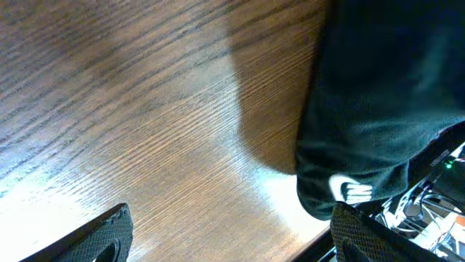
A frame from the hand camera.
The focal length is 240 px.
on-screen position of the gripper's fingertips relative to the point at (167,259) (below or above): Above.
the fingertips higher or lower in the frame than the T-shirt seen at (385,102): Lower.
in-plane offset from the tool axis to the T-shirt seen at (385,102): 93mm right, then 25mm up.
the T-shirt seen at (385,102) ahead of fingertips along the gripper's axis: 65mm.
